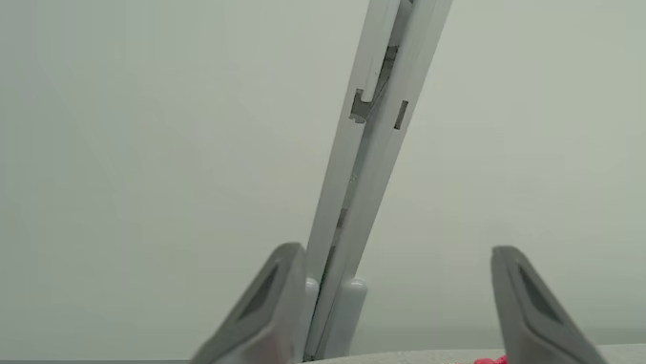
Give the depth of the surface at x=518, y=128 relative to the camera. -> I'd say 0.581 metres.
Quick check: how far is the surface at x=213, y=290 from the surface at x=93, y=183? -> Estimated: 0.194 metres.
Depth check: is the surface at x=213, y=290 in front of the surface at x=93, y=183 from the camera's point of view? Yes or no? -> No.
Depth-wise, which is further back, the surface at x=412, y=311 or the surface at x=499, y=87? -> The surface at x=412, y=311 lies farther out.
